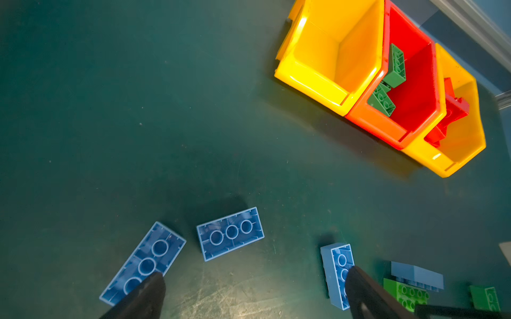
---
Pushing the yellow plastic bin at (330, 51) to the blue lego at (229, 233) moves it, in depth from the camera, closer
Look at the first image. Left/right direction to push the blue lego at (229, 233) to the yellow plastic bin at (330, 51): right.
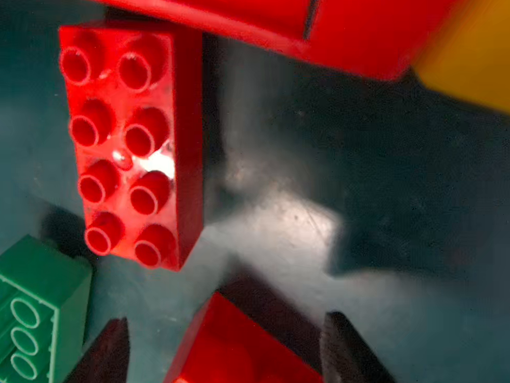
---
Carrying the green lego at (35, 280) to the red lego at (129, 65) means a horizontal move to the right in the frame.
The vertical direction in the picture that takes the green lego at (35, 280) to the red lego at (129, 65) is up.
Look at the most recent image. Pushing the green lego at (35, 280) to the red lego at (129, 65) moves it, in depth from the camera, closer
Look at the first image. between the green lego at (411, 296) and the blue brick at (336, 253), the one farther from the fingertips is the green lego.
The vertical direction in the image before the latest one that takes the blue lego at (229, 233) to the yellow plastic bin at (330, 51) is up.
